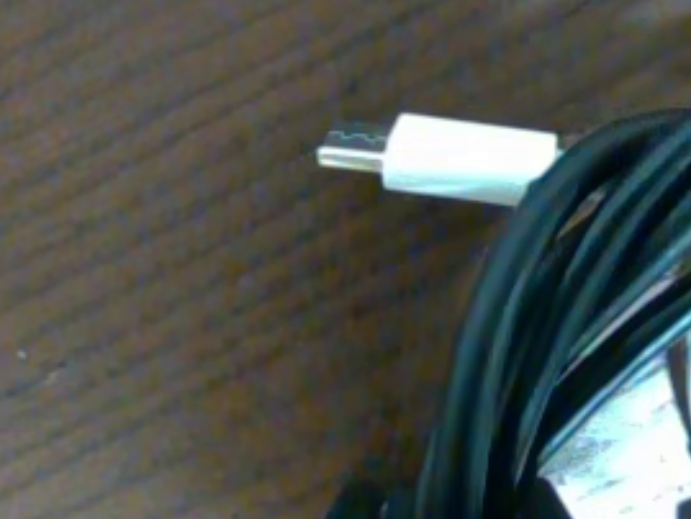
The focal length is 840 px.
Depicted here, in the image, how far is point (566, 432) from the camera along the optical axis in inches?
3.44

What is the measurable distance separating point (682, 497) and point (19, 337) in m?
0.08

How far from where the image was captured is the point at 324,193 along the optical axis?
0.300 ft

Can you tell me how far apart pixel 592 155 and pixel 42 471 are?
70 millimetres

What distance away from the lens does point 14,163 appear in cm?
9.3

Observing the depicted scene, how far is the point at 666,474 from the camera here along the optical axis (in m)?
0.10

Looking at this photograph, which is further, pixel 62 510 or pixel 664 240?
pixel 62 510

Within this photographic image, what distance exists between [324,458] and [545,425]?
0.087ft

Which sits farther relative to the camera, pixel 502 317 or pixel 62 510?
pixel 62 510

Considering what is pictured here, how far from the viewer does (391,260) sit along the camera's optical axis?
0.09 metres

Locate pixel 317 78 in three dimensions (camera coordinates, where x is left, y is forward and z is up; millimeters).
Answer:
(3, 89, 19)

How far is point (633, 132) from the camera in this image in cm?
7.8

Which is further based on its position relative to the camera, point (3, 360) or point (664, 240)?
point (3, 360)

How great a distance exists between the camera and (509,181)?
0.280ft

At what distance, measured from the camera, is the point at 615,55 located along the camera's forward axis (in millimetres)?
86

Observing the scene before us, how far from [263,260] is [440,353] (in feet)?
0.07

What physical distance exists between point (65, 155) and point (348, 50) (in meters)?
0.03

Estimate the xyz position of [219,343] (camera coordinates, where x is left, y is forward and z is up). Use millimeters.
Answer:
(14, 96, -9)

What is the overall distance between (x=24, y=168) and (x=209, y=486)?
0.133ft

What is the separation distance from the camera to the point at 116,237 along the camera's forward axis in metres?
0.09

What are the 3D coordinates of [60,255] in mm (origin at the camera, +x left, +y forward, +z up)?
(30, 95, 1)
